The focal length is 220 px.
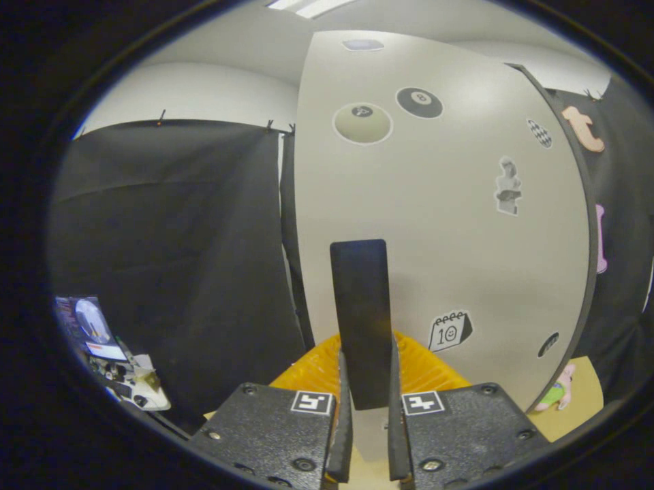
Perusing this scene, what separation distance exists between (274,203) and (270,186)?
0.12 meters

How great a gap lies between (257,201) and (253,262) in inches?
15.04

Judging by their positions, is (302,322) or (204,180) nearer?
(204,180)

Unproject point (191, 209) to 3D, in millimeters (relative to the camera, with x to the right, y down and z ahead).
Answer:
(-660, -195, 922)

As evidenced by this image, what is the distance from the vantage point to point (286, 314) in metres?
1.25

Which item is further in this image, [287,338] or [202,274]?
[287,338]

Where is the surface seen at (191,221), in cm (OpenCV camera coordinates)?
(-65.5, -13.2, 92.3)

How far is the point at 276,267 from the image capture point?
1.26m

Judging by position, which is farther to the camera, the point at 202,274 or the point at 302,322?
the point at 302,322

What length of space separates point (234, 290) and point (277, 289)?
27.1 cm

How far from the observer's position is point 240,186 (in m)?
1.12

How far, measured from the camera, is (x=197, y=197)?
3.092ft

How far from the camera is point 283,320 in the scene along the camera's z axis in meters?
1.23

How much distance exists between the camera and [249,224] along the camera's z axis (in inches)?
45.84

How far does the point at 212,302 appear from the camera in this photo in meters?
0.97

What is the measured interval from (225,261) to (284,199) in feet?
1.79

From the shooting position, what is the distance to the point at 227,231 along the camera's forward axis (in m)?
1.07
